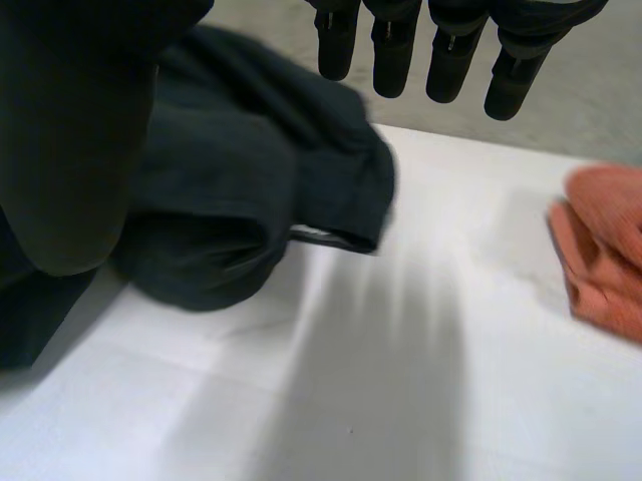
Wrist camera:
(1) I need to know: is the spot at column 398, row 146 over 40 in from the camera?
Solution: no
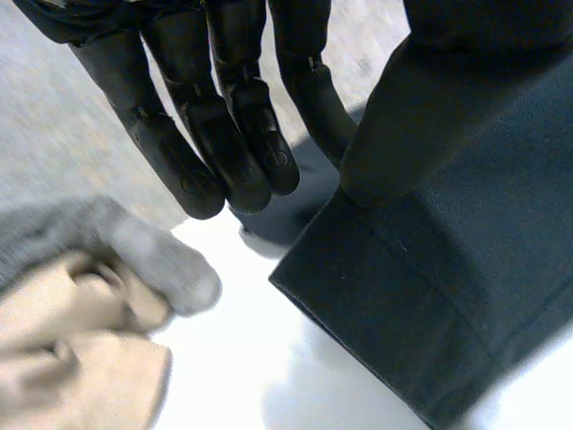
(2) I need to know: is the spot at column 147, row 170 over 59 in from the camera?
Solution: no
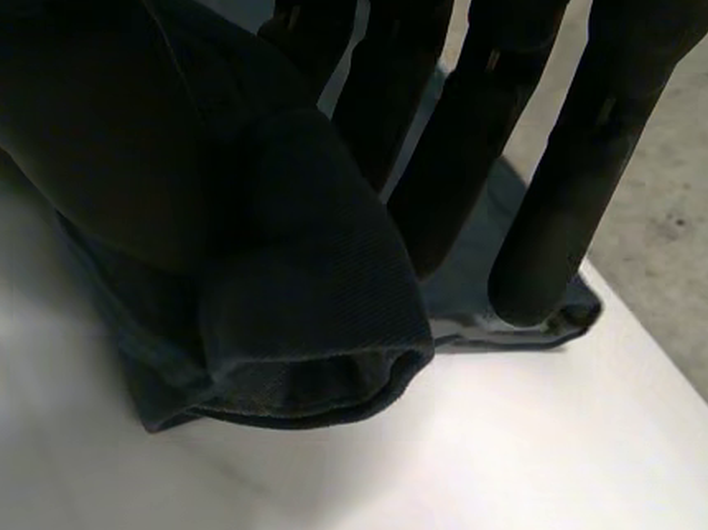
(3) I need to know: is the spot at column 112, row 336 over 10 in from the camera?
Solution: no
